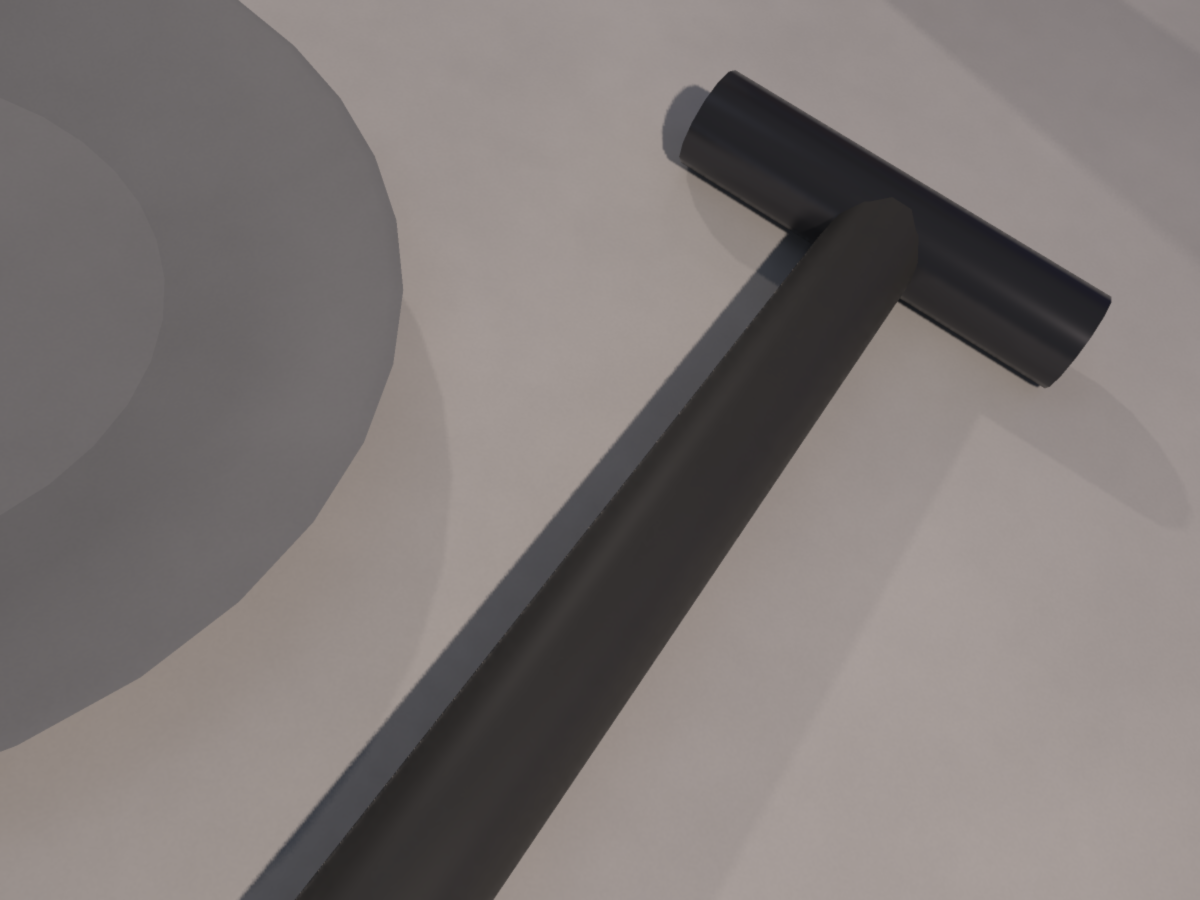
Is the hammer at (700, 485) less than 22 in out from the lens?
=> yes
From the camera, how far is the spot at pixel (541, 894)? Reply in plain English.
=> 8.0 in from the camera.
Tell me the distance from the viewpoint to the spot at pixel (97, 542). Reply in plain English.
=> The depth is 8.2 in.
Checking: how far is the spot at pixel (544, 131) from my camera right now? Reply in plain English.
=> 12.3 in or so.
Determine whether the spot at pixel (736, 379) is positioned at a distance of less than 7 in from the camera.
=> no
distance camera the spot at pixel (397, 116)
Reply in plain English.
=> Its depth is about 11.9 in.
Tell me how far into the scene the spot at pixel (769, 109) sits, measured from the camera. Reply in plain English.
=> Estimated at 11.7 in.
Camera distance of the spot at pixel (330, 407)? Reply in plain English.
=> 8.9 in or so.
